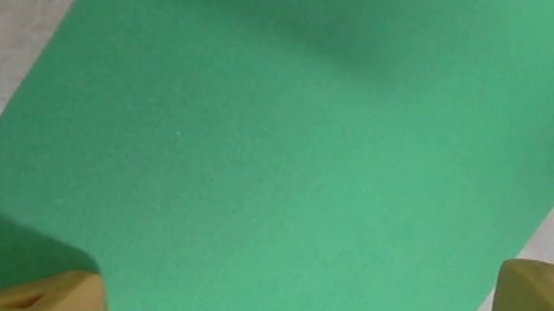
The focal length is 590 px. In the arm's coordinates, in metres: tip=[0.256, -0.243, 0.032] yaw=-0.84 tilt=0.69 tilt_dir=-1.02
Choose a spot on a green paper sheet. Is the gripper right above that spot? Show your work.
Green paper sheet: pixel (298, 117)
Spot straight below the gripper: (228, 222)
Gap right in the image ≈ 0.015 m
Gap up in the image ≈ 0.017 m
Image right, in the arm's axes = (cos(yaw), sin(yaw)) = (cos(-0.84), sin(-0.84)) = (0.667, -0.745)
Image up, in the arm's axes = (-sin(yaw), cos(yaw)) = (0.745, 0.667)
Move = gap right × image right + gap up × image up = 0.015 × (0.667, -0.745) + 0.017 × (0.745, 0.667) = (0.023, 0.000) m
New position = tip + move = (0.256, -0.243) + (0.023, 0.000) = (0.279, -0.243) m
Length of the move = √(0.023² + 0.000²) = 0.023 m
Lined up (within 0.02 m)? 0.023 ≥ 0.02, so no
